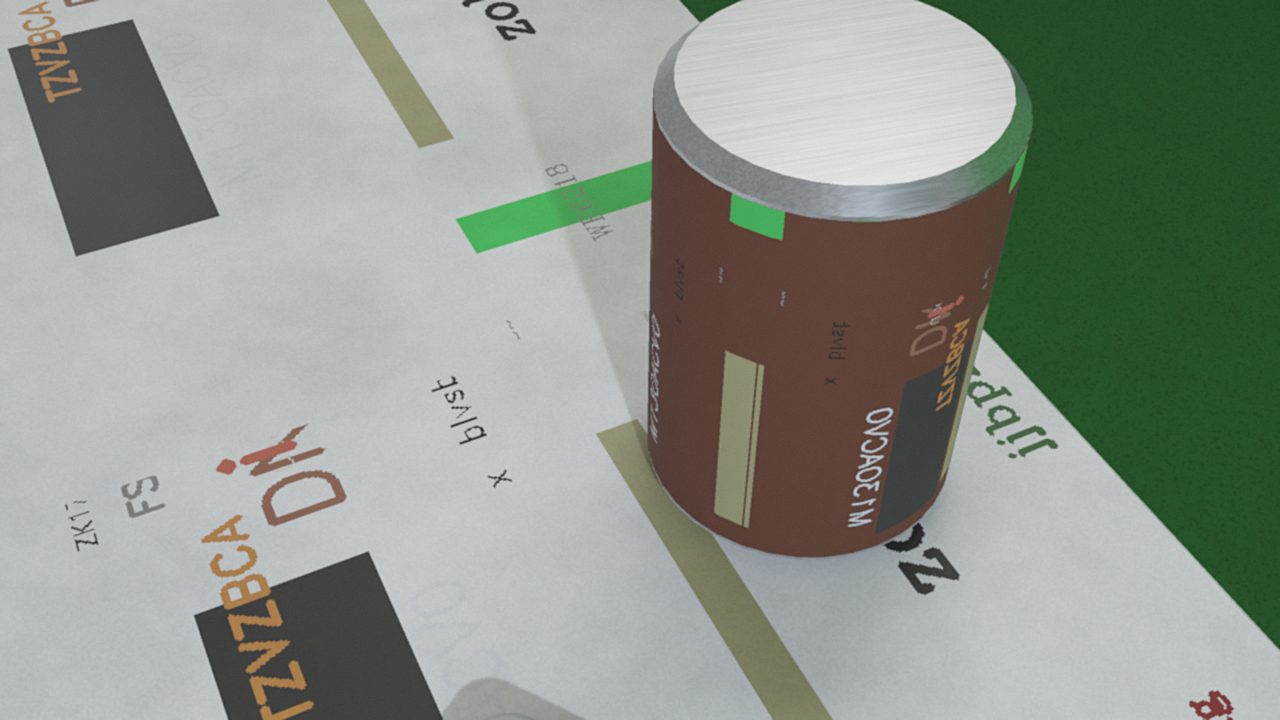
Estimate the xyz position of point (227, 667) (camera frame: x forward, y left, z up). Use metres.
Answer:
(0.318, 0.090, -0.067)

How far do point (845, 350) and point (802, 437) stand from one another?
27 millimetres

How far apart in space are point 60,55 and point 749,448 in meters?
0.296

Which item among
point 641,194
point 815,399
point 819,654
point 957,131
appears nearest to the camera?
point 957,131

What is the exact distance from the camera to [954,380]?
0.310 metres

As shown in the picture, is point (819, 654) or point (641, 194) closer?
point (819, 654)

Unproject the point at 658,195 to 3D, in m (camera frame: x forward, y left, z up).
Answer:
(0.293, -0.004, 0.033)

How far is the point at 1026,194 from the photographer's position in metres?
1.851

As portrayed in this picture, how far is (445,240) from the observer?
0.417 m

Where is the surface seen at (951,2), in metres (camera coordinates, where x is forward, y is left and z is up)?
(2.161, -0.459, 0.527)

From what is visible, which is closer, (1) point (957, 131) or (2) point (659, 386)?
(1) point (957, 131)

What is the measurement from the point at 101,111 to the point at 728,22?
0.246 meters

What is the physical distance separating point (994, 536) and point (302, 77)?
0.266 meters

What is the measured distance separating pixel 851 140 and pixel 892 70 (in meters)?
0.025

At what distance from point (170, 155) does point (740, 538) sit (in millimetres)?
223

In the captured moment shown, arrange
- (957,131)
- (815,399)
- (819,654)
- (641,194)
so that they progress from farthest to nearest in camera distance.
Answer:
(641,194), (819,654), (815,399), (957,131)

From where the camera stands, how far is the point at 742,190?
26.6cm

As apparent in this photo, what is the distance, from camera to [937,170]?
26.5 cm

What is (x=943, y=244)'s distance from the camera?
10.69 inches

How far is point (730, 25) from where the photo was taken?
0.297 metres

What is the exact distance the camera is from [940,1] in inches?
85.13

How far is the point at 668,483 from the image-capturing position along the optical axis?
344mm
